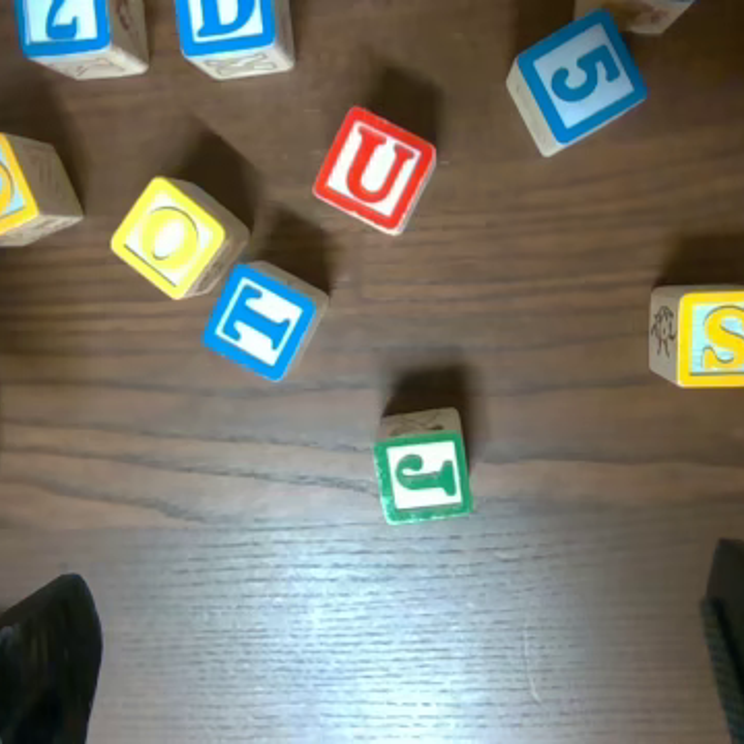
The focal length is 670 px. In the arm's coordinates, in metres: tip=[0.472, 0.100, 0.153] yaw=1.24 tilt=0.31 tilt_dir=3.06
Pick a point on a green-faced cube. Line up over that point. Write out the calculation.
Green-faced cube: pixel (420, 461)
Where the gripper would land: (414, 418)
Error right in the picture ≈ 0.002 m
Error up in the picture ≈ -0.013 m
Picture right, in the arm's axes = (cos(yaw), sin(yaw)) = (cos(1.24), sin(1.24)) = (0.325, 0.946)
Picture up, in the arm's axes = (-sin(yaw), cos(yaw)) = (-0.946, 0.325)
Move = error right × picture right + error up × picture up = 0.002 × (0.325, 0.946) + (-0.013) × (-0.946, 0.325) = (0.013, -0.002) m
New position = tip + move = (0.472, 0.100) + (0.013, -0.002) = (0.485, 0.098) m
Length of the move = √(0.013² + (-0.002)²) = 0.013 m
Lined up to begin with (within 0.02 m)? 0.013 < 0.02, so yes
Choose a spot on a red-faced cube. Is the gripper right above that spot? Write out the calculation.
Red-faced cube: pixel (379, 164)
Where the gripper would land: (414, 418)
Error right in the picture ≈ -0.012 m
Error up in the picture ≈ 0.083 m
Picture right, in the arm's axes = (cos(yaw), sin(yaw)) = (cos(1.24), sin(1.24)) = (0.325, 0.946)
Picture up, in the arm's axes = (-sin(yaw), cos(yaw)) = (-0.946, 0.325)
Move = error right × picture right + error up × picture up = -0.012 × (0.325, 0.946) + 0.083 × (-0.946, 0.325) = (-0.082, 0.016) m
New position = tip + move = (0.472, 0.100) + (-0.082, 0.016) = (0.390, 0.116) m
Length of the move = √((-0.082)² + 0.016²) = 0.084 m
Lined up (within 0.02 m)? 0.084 ≥ 0.02, so no
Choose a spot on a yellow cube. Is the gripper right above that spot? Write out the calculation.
Yellow cube: pixel (3, 182)
Where the gripper would land: (414, 418)
Error right in the picture ≈ -0.136 m
Error up in the picture ≈ 0.079 m
Picture right, in the arm's axes = (cos(yaw), sin(yaw)) = (cos(1.24), sin(1.24)) = (0.325, 0.946)
Picture up, in the arm's axes = (-sin(yaw), cos(yaw)) = (-0.946, 0.325)
Move = error right × picture right + error up × picture up = -0.136 × (0.325, 0.946) + 0.079 × (-0.946, 0.325) = (-0.119, -0.103) m
New position = tip + move = (0.472, 0.100) + (-0.119, -0.103) = (0.353, -0.003) m
Length of the move = √((-0.119)² + (-0.103)²) = 0.157 m
Lined up (within 0.02 m)? 0.157 ≥ 0.02, so no
